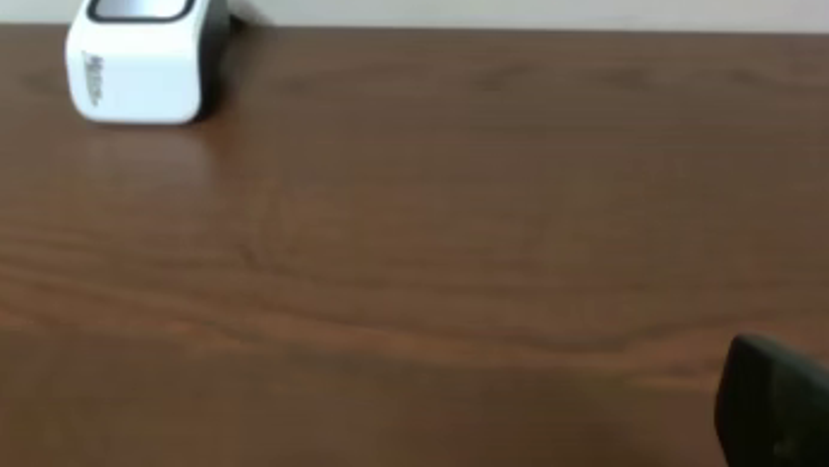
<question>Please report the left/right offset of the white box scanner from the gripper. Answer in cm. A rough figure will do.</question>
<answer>Looks like 10 centimetres to the left.</answer>
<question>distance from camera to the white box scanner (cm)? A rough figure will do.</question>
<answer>Somewhere near 47 centimetres.</answer>
